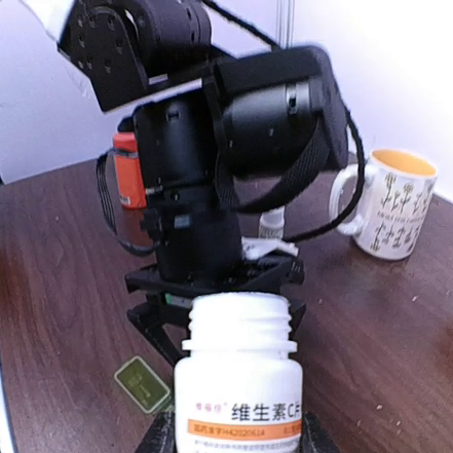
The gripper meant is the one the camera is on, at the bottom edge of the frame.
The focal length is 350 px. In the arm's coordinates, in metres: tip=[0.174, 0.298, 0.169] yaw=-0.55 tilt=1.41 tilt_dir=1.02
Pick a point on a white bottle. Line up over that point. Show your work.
White bottle: at (237, 384)
Spot straight below the gripper: (240, 431)
Offset right in the image ≈ -0.001 m
Offset up in the image ≈ -0.002 m
Image right, in the arm's axes = (cos(yaw), sin(yaw)) = (cos(-0.55), sin(-0.55)) = (0.853, -0.523)
Image up, in the arm's axes = (-sin(yaw), cos(yaw)) = (0.523, 0.853)
Move = offset right × image right + offset up × image up = -0.001 × (0.853, -0.523) + (-0.002) × (0.523, 0.853) = (-0.002, -0.001) m
Target = tip + move = (0.174, 0.298) + (-0.002, -0.001) = (0.172, 0.297) m
Length of the move = √((-0.002)² + (-0.001)²) = 0.002 m
Already lined up (within 0.02 m)? 0.002 < 0.02, so yes
